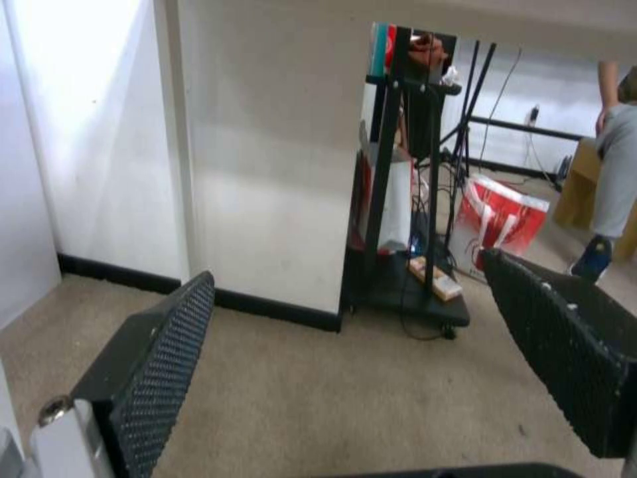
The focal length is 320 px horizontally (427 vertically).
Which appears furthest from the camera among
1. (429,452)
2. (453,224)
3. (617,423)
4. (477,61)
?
(477,61)

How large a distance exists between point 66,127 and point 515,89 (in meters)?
2.890

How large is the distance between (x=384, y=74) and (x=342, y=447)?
2.435 feet

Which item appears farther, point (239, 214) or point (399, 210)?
point (399, 210)

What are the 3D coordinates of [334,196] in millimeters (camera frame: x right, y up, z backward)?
(37, 98, -861)

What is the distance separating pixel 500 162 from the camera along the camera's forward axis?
2.732 metres

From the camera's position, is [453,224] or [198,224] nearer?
[198,224]

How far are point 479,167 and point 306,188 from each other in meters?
2.403

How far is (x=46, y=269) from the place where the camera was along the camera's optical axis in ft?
3.119

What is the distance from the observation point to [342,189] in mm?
853

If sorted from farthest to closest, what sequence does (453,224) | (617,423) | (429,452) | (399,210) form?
(453,224), (399,210), (429,452), (617,423)

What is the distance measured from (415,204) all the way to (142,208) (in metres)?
1.139

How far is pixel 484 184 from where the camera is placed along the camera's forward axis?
1.281 m

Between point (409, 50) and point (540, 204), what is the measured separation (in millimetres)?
704

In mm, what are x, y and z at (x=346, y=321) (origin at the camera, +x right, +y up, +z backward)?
(86, -184, -1043)

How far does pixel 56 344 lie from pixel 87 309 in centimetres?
11.6

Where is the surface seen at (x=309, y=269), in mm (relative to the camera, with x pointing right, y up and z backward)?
(-31, -53, -943)

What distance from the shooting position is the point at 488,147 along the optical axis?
270.1 centimetres

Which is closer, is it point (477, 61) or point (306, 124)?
point (306, 124)

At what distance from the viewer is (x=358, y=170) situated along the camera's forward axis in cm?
113.4

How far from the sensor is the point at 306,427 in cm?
75.0

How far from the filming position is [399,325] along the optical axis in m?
1.067

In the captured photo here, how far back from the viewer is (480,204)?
1270 mm
